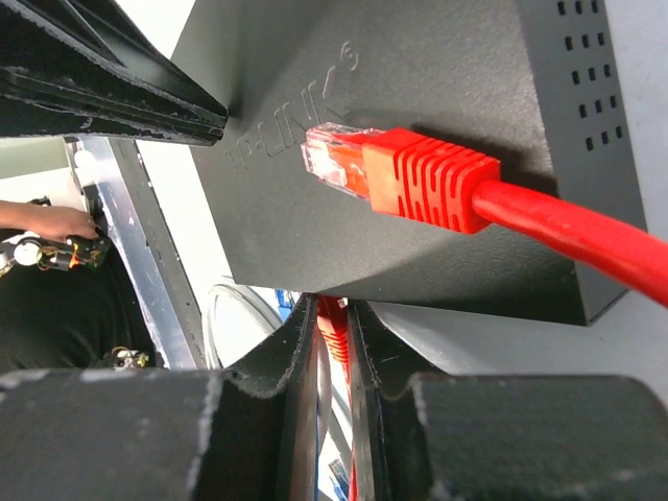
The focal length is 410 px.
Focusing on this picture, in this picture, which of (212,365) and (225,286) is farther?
(212,365)

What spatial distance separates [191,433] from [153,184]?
1.324ft

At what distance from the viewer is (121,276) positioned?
970mm

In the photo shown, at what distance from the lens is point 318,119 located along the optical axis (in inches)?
3.71

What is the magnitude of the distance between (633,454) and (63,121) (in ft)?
0.39

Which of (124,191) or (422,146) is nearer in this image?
(422,146)

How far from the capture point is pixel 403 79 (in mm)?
71

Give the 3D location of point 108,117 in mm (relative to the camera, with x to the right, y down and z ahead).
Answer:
(-58, -34, 101)

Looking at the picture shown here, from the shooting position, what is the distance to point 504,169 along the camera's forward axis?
6.1cm

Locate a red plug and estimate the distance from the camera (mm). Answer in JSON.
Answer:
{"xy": [334, 326], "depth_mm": 141}

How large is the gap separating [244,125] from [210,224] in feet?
0.55

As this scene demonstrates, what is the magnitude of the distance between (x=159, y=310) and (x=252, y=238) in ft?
1.81

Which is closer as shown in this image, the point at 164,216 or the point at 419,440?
the point at 419,440

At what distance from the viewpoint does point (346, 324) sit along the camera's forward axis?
0.463ft

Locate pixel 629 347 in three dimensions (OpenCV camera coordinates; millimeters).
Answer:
(57, 18, 79)

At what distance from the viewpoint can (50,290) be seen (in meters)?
0.87

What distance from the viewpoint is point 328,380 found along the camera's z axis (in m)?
0.17

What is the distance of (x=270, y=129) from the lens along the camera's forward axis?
0.11 meters
